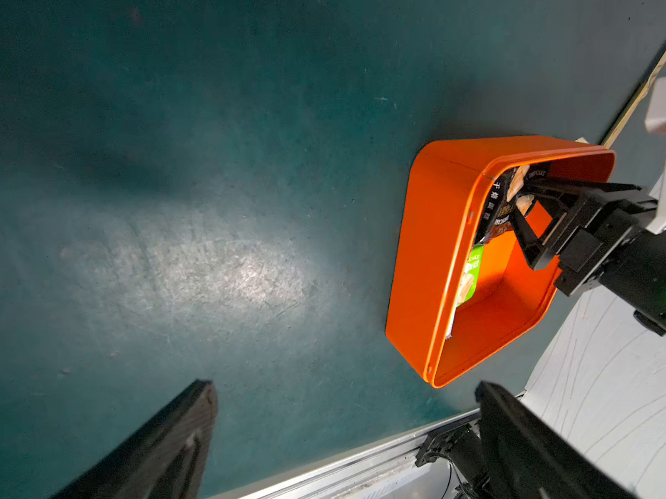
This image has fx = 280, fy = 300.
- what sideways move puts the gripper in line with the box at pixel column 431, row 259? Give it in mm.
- 57 millimetres to the right.
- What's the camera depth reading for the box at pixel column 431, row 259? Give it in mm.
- Roughly 190 millimetres.
